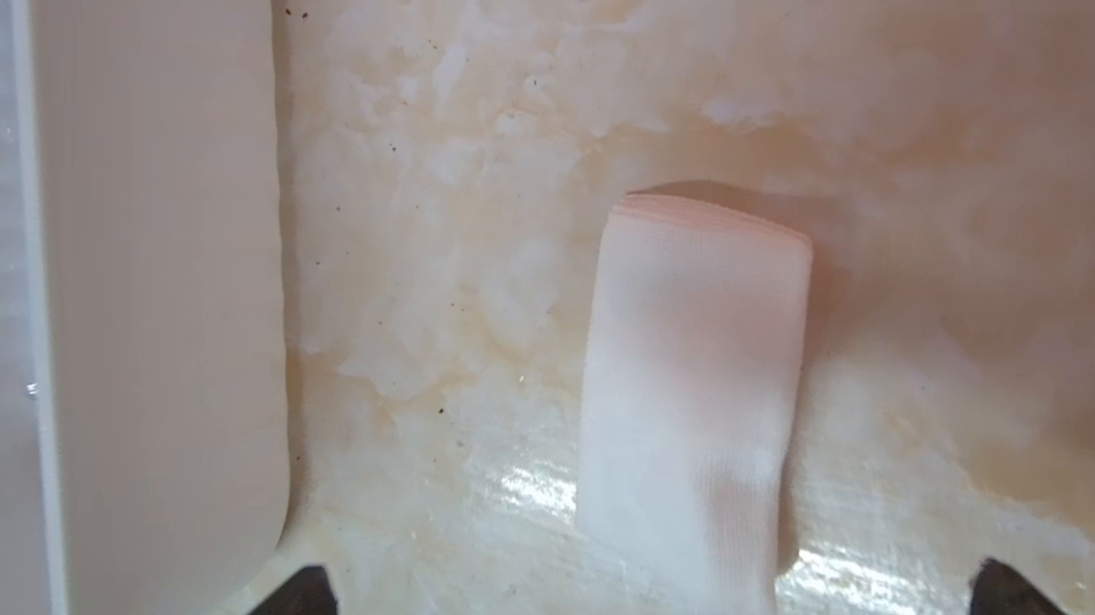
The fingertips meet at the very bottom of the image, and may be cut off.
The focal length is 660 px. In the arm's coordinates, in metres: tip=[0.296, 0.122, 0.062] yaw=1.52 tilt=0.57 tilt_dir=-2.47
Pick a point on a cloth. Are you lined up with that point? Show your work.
Cloth: pixel (687, 397)
Going straight down, the gripper lands at: (744, 472)
Offset right in the image ≈ -0.013 m
Offset up in the image ≈ 0.013 m
Image right, in the arm's axes = (cos(yaw), sin(yaw)) = (cos(1.52), sin(1.52)) = (0.051, 0.999)
Image up, in the arm's axes = (-sin(yaw), cos(yaw)) = (-0.999, 0.051)
Move = offset right * image right + offset up * image up = -0.013 * (0.051, 0.999) + 0.013 * (-0.999, 0.051) = (-0.014, -0.012) m
Goal = tip + move = (0.296, 0.122) + (-0.014, -0.012) = (0.282, 0.110) m
Length of the move = sqrt((-0.014)^2 + (-0.012)^2) = 0.018 m
Lined up (within 0.02 m)? 0.018 < 0.02, so yes
